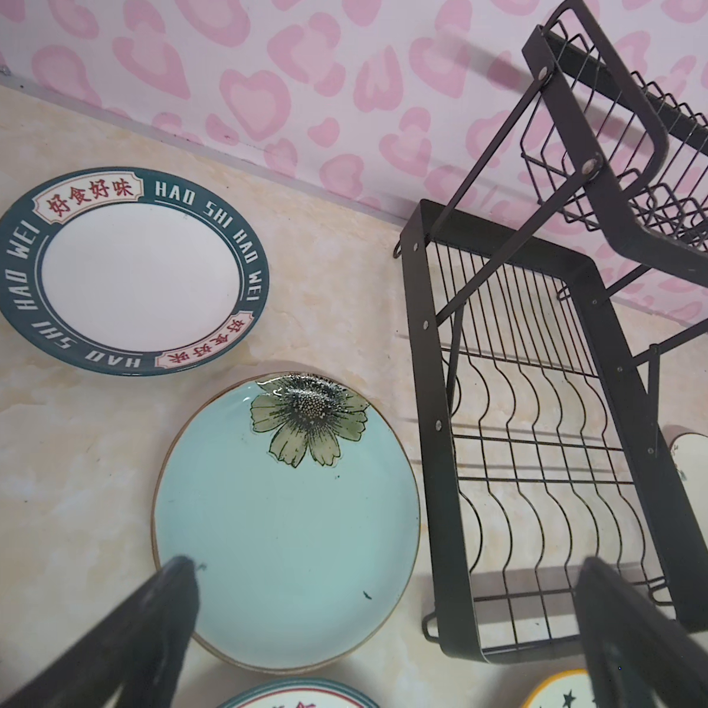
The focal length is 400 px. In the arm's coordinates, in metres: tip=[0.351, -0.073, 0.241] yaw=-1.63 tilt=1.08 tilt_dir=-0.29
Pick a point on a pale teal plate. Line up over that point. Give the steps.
Pale teal plate: at (288, 505)
Spot straight below the gripper: (243, 610)
Gap right in the picture: about 0.022 m
Gap up in the picture: about 0.066 m
Picture right, in the arm's axes = (cos(yaw), sin(yaw)) = (cos(-1.63), sin(-1.63)) = (-0.059, -0.998)
Picture up, in the arm's axes = (-sin(yaw), cos(yaw)) = (0.998, -0.059)
Move = gap right * picture right + gap up * picture up = 0.022 * (-0.059, -0.998) + 0.066 * (0.998, -0.059) = (0.065, -0.026) m
New position = tip + move = (0.351, -0.073) + (0.065, -0.026) = (0.416, -0.099) m
Length of the move = sqrt(0.065^2 + (-0.026)^2) = 0.070 m
Lined up already (within 0.02 m)? 0.070 >= 0.02, so no
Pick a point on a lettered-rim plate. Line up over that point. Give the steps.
Lettered-rim plate: at (84, 190)
Spot straight below the gripper: (243, 610)
Gap right in the picture: about -0.189 m
Gap up in the picture: about 0.292 m
Picture right, in the arm's axes = (cos(yaw), sin(yaw)) = (cos(-1.63), sin(-1.63)) = (-0.059, -0.998)
Picture up, in the arm's axes = (-sin(yaw), cos(yaw)) = (0.998, -0.059)
Move = gap right * picture right + gap up * picture up = -0.189 * (-0.059, -0.998) + 0.292 * (0.998, -0.059) = (0.303, 0.171) m
New position = tip + move = (0.351, -0.073) + (0.303, 0.171) = (0.654, 0.098) m
Length of the move = sqrt(0.303^2 + 0.171^2) = 0.348 m
Lined up already (within 0.02 m)? 0.348 >= 0.02, so no
